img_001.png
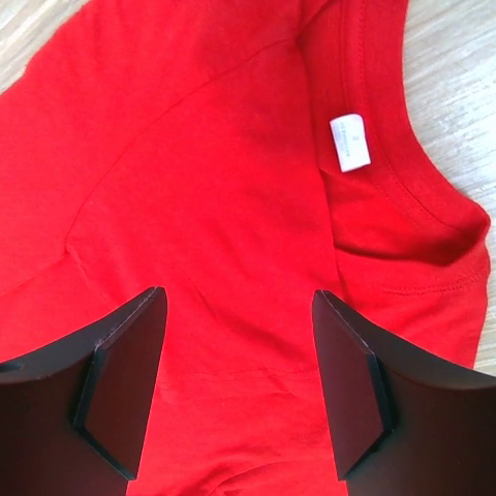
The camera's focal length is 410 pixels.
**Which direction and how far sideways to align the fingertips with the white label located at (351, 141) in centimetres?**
Right: 5.4 cm

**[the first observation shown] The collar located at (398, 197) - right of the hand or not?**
Yes

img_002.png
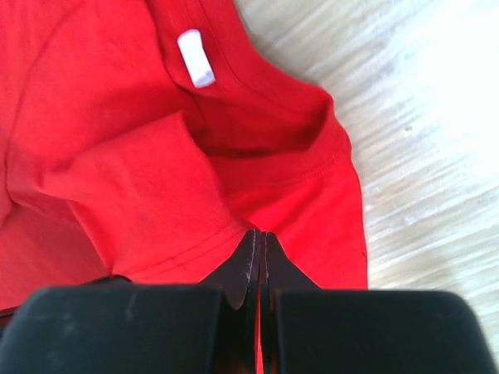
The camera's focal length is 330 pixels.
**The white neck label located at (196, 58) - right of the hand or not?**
No

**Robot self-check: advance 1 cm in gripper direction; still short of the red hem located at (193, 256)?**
Yes

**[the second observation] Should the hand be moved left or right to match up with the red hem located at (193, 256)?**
Left

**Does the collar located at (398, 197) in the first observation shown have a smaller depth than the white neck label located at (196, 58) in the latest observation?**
No

